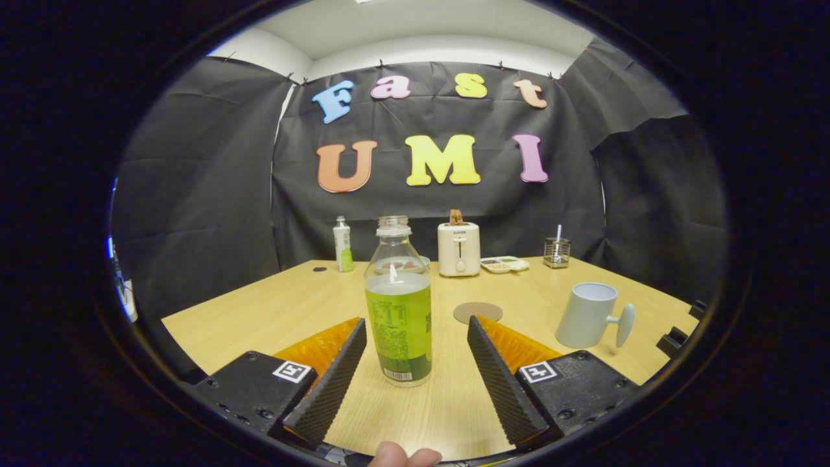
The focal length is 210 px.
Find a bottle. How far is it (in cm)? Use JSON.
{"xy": [396, 276], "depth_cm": 15.4}
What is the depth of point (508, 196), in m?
0.883
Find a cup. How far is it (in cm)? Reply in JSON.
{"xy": [589, 309], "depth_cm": 17.5}
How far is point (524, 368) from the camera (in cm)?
6.5
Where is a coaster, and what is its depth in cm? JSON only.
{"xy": [471, 309], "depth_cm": 35.9}
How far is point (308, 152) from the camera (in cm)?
85.3
